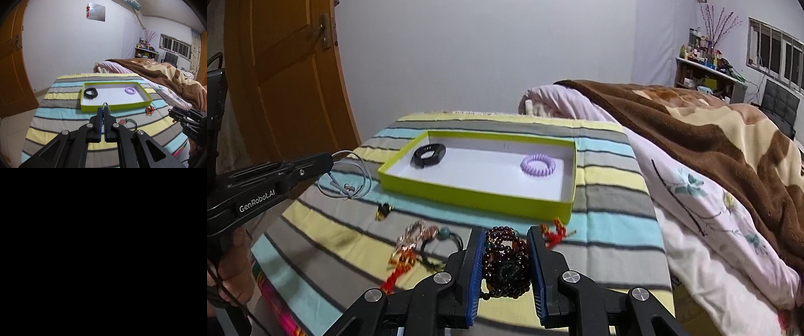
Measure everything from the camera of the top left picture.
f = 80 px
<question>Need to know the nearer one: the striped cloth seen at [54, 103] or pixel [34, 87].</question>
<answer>striped cloth seen at [54, 103]</answer>
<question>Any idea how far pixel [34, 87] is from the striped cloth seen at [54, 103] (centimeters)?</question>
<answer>116.3</answer>
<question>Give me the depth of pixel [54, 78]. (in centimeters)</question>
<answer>116.8</answer>
